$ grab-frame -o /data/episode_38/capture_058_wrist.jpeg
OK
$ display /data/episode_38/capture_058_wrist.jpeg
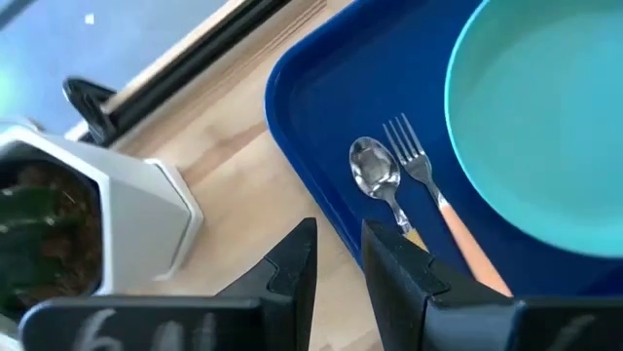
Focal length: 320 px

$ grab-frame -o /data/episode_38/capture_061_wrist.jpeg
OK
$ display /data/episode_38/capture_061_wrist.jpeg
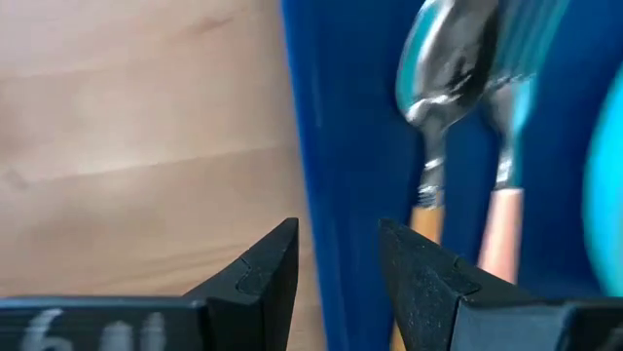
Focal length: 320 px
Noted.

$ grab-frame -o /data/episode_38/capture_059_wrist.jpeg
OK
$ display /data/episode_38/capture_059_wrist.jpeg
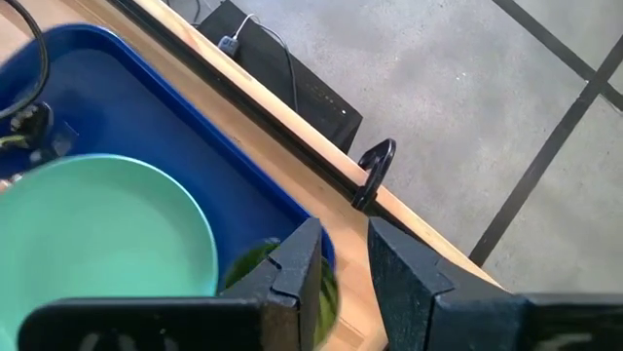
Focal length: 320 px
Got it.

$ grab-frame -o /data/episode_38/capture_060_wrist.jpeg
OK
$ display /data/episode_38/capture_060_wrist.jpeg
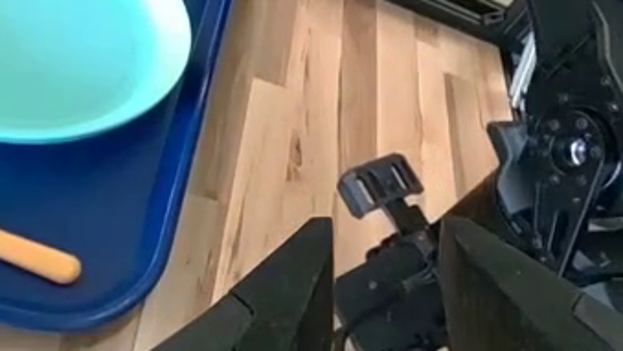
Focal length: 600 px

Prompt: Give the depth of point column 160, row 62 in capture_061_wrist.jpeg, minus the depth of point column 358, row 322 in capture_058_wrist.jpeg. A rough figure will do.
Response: -17 cm

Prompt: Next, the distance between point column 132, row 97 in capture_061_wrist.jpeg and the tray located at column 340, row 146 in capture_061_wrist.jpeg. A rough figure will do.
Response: 10 cm

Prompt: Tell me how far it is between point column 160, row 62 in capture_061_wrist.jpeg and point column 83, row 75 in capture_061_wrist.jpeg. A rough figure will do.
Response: 3 cm

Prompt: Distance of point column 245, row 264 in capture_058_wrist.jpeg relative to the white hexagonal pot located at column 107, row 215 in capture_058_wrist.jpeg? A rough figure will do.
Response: 16 cm

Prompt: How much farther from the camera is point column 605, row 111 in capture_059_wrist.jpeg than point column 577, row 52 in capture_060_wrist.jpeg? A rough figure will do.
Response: 123 cm

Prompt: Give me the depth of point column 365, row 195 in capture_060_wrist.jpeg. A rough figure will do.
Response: 41 cm

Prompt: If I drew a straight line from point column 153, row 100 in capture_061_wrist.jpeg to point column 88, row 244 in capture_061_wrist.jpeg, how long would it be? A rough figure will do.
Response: 8 cm

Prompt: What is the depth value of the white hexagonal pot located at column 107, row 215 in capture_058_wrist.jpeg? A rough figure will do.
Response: 20 cm

